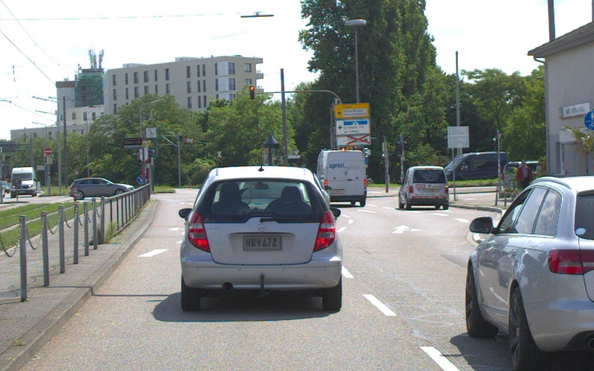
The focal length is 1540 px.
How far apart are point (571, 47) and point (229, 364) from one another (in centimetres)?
5749

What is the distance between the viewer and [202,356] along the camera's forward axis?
12.5 m

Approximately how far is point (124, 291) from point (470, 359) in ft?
24.7

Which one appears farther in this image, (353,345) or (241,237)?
(241,237)

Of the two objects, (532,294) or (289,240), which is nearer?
(532,294)

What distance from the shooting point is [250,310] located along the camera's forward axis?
16.8m

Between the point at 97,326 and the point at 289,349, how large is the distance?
2.54 metres

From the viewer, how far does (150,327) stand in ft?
49.7

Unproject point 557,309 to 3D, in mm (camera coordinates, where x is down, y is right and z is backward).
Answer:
(822, 1731, -10272)

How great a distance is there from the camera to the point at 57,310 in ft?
50.5

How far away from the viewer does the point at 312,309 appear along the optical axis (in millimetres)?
16971

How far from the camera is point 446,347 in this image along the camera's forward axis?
43.8ft

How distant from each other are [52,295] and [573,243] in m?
8.47

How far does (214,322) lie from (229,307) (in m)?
1.45

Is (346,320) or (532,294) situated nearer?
(532,294)

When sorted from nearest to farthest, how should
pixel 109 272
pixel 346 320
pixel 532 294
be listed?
1. pixel 532 294
2. pixel 346 320
3. pixel 109 272

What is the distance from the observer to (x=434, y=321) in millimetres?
15905

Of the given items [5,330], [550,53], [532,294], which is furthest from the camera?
[550,53]

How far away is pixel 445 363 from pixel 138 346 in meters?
2.71

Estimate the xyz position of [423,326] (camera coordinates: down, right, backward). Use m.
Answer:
(1.41, 1.28, -15.61)

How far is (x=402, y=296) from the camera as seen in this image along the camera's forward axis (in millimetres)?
18902

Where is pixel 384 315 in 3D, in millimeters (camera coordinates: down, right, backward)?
(1368, 930, -16360)

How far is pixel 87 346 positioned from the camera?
13163mm
